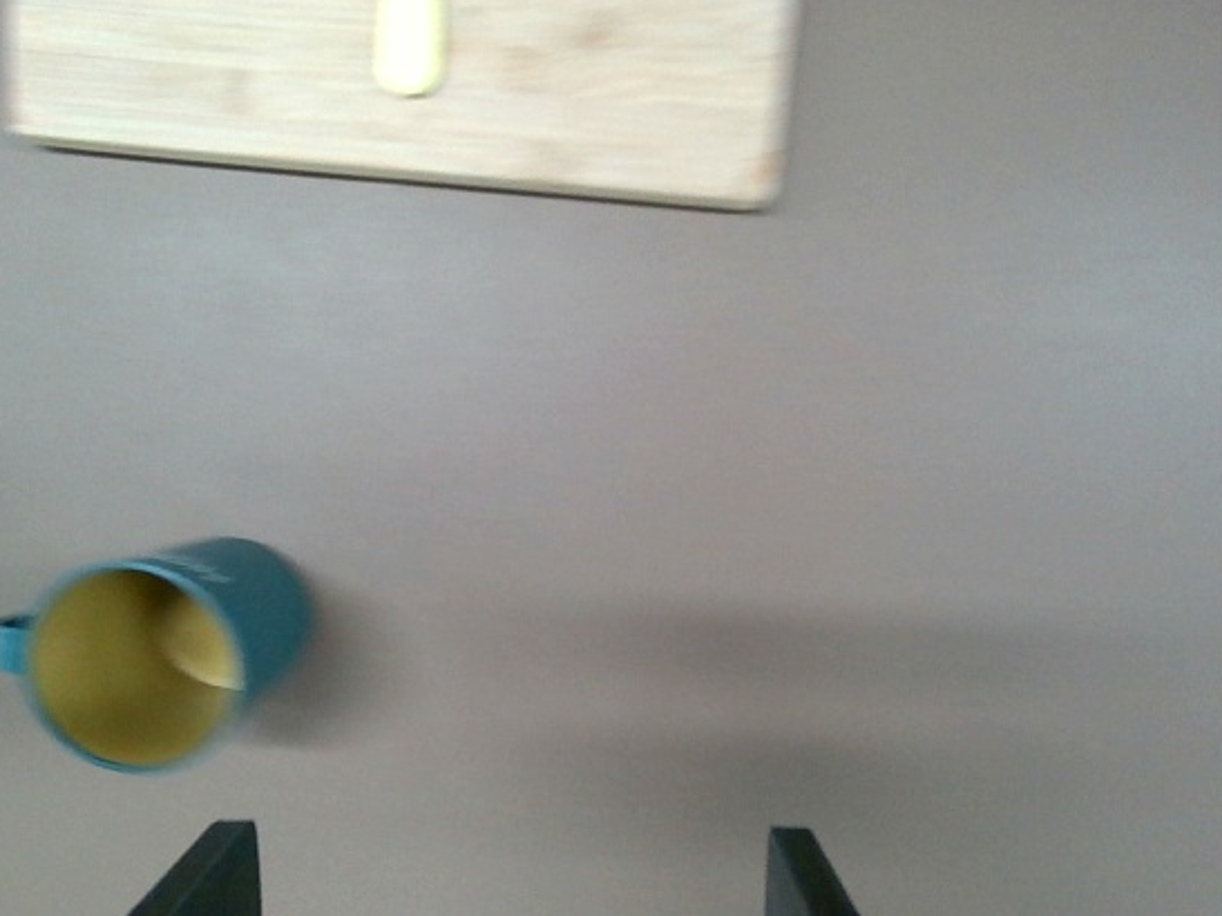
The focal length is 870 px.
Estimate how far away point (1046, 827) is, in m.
0.425
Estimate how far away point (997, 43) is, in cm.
38.2
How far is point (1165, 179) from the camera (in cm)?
38.8
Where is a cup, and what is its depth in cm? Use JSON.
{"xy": [144, 655], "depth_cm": 38.5}
